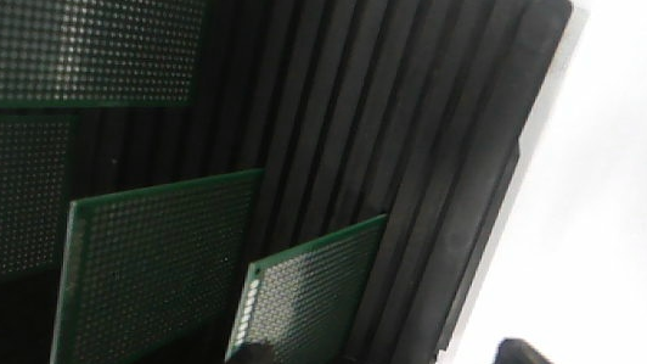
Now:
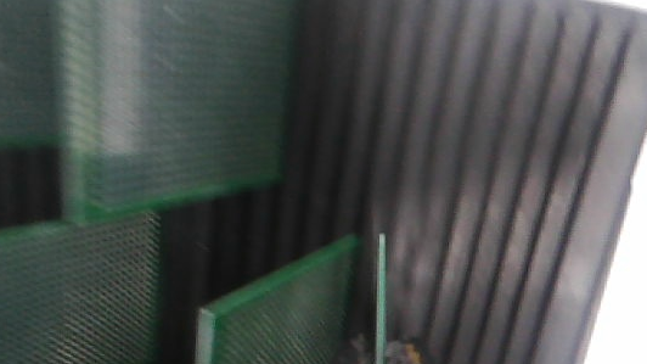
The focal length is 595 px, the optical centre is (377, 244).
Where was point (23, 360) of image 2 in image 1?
out of view
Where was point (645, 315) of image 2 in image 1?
[527, 280]
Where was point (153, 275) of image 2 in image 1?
[62, 182]
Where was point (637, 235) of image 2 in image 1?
[527, 205]
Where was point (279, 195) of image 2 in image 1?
[188, 120]
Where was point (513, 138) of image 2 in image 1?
[410, 93]
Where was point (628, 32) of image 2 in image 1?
[520, 6]
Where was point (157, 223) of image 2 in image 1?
[70, 132]
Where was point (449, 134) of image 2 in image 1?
[352, 82]
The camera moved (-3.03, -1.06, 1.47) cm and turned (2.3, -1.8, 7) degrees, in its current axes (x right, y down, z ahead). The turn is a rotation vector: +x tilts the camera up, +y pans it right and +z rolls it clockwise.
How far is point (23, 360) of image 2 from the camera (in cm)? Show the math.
Same point in image 1: out of view, so can't triangulate
Estimated depth ≈ 16.9 cm
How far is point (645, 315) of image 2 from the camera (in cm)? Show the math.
Same point in image 1: (527, 280)
Lens distortion: small
Without the rotation = (527, 280) rotated by (-2.3, 1.8, -7) degrees = (552, 284)
Shift in x = 552 − 645 = -93 px
Pixels from centre = 552 − 377 = 175 px
Depth = (focal length × move right − pixels from centre × move ahead) / shift = (595 × (-3.03) − 175 × 1.47) / (-93) = (-1802.85 − 257.25) / (-93) = -2060.1 / (-93) = 22.2 cm
